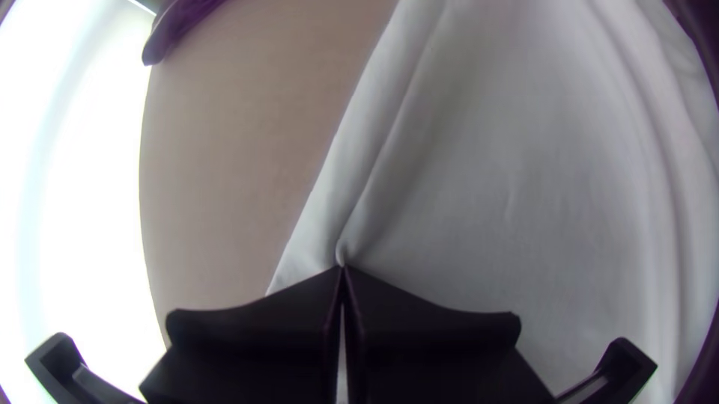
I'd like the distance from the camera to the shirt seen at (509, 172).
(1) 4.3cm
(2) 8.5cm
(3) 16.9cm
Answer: (2) 8.5cm
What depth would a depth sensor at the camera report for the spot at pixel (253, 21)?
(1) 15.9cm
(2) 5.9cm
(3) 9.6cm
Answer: (1) 15.9cm
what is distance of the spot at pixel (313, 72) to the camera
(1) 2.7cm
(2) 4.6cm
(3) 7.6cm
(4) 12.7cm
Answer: (4) 12.7cm
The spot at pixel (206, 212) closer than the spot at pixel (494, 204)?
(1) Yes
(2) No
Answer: (2) No
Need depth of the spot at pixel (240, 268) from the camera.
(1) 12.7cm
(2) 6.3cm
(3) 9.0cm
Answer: (1) 12.7cm
